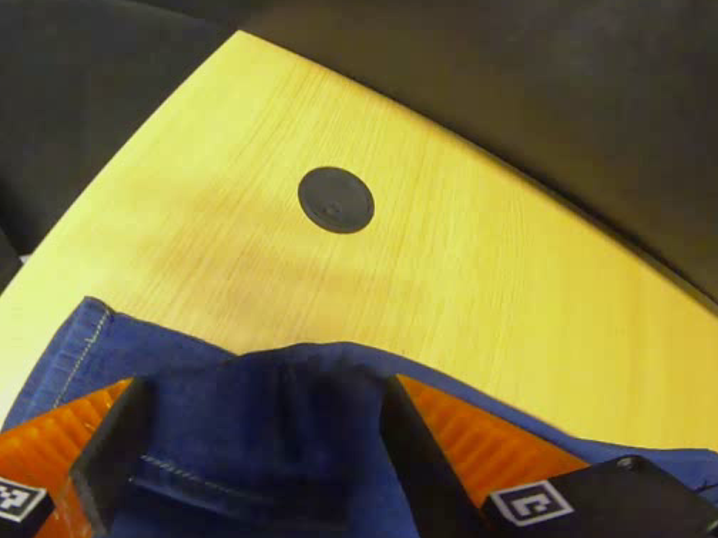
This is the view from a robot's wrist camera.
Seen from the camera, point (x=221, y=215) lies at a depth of 10.2 in.
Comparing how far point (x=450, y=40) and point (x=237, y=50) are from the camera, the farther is point (x=237, y=50).
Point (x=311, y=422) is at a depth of 8.0 in.
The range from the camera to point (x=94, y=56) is 13.2 in.
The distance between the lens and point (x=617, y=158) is 12.7 in.
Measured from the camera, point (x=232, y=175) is 10.8 in away.
